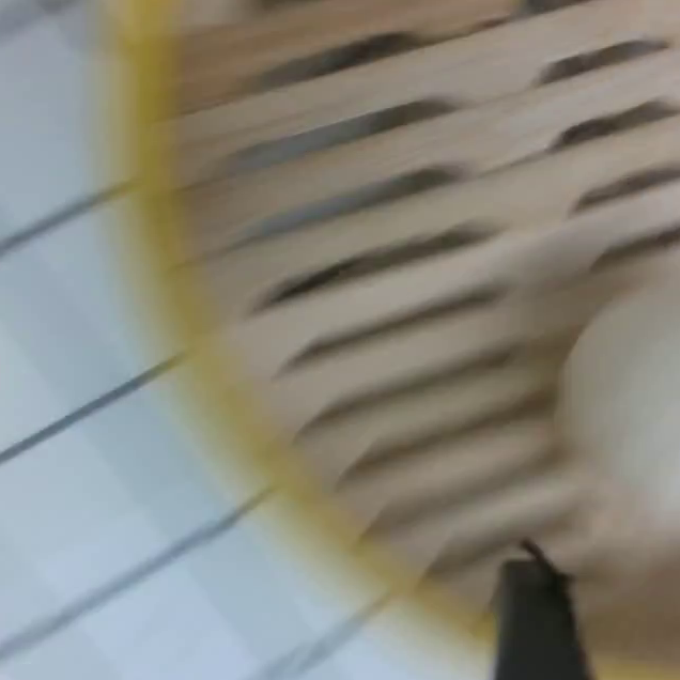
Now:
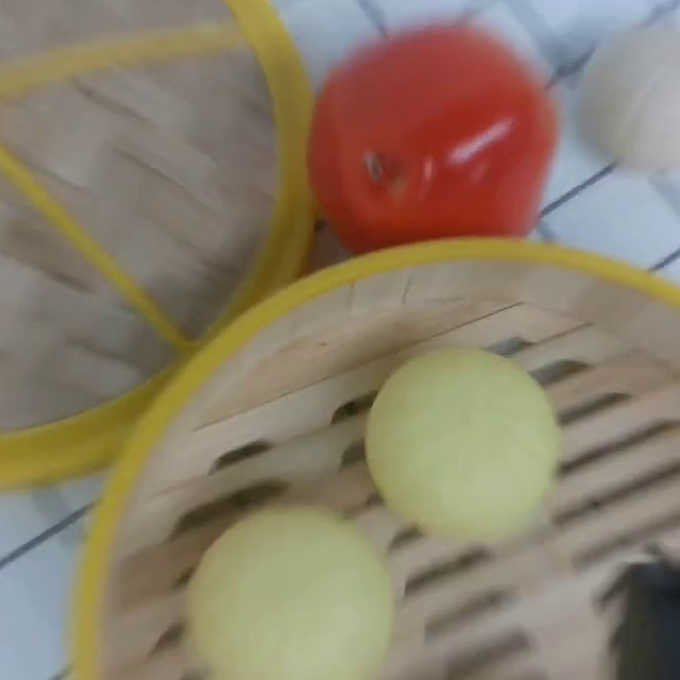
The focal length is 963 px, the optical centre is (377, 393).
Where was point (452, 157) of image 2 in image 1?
out of view
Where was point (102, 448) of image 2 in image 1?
out of view
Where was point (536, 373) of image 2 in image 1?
out of view
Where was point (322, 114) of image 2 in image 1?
out of view
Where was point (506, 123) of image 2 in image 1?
out of view
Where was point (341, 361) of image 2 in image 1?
out of view
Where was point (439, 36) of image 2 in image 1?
out of view
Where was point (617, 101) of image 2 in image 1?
out of view
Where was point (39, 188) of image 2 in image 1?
out of view
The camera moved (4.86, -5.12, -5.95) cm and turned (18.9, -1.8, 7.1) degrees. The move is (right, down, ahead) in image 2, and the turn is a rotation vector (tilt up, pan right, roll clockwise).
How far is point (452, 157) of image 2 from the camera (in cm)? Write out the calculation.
Same point in image 1: out of view, so can't triangulate
Depth by eye: about 28.3 cm
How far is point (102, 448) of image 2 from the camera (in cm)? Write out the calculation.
Same point in image 1: out of view, so can't triangulate
Depth by eye: about 30.0 cm
